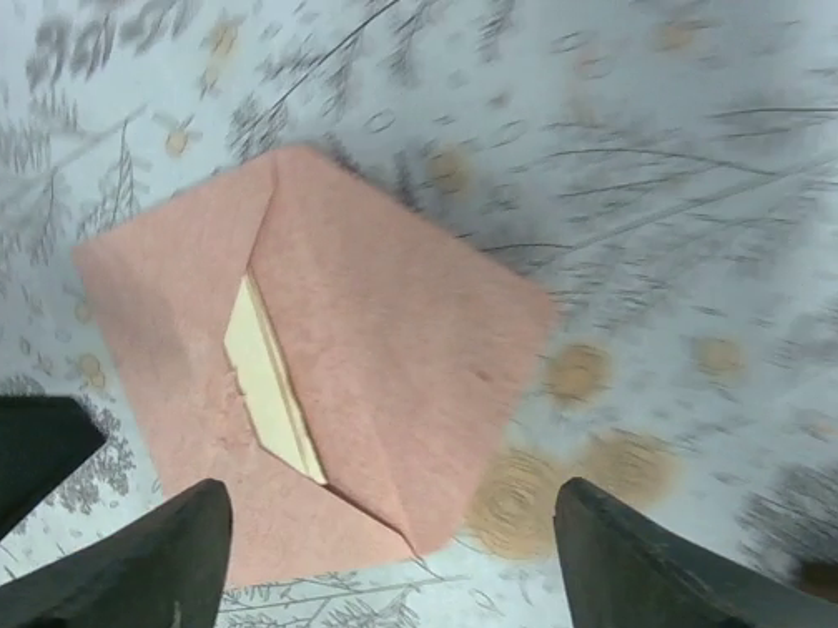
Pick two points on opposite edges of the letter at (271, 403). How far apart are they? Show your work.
Physical size ≈ 7.3 cm
Endpoints: (235, 299), (295, 469)
Size in pixels = √((295 − 235)² + (469 − 299)²) = 180 px
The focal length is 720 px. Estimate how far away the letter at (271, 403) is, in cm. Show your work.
Depth = focal length × physical size ÷ size in pixels = 720 × 7.3 ÷ 180 = 29.2 cm
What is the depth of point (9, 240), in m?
0.316
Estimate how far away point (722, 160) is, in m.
0.215
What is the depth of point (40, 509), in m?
0.358
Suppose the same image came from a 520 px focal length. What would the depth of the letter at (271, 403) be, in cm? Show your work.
Depth = focal length × physical size ÷ size in pixels = 520 × 7.3 ÷ 180 = 21.1 cm
